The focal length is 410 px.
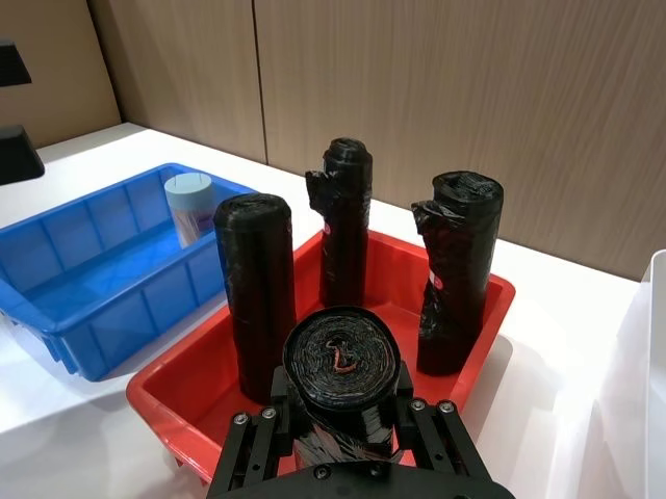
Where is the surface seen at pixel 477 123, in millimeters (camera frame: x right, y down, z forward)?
(165, -144, 461)

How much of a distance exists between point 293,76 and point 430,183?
241 millimetres

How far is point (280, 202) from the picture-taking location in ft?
0.784

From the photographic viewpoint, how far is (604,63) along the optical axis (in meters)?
0.372

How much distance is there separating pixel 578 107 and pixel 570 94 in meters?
0.015

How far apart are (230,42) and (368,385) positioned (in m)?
0.604

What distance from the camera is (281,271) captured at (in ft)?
0.821

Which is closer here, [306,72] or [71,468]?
[71,468]

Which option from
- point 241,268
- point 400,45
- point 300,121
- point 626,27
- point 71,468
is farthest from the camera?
point 300,121

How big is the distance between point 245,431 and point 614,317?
0.407 m

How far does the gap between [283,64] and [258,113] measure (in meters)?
0.096

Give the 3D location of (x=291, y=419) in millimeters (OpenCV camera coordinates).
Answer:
(-13, 59, 141)

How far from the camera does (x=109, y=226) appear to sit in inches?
18.20

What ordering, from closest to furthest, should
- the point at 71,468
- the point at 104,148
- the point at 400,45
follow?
the point at 71,468
the point at 400,45
the point at 104,148

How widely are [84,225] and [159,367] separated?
26.1cm

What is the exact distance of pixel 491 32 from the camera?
0.409m

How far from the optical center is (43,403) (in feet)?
1.025

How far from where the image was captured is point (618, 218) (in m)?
0.427

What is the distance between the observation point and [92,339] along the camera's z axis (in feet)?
1.009

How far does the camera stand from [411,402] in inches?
5.46

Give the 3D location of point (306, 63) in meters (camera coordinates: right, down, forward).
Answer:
(-0.033, -0.250, 0.547)

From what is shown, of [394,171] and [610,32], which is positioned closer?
[610,32]

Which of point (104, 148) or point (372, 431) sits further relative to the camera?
point (104, 148)
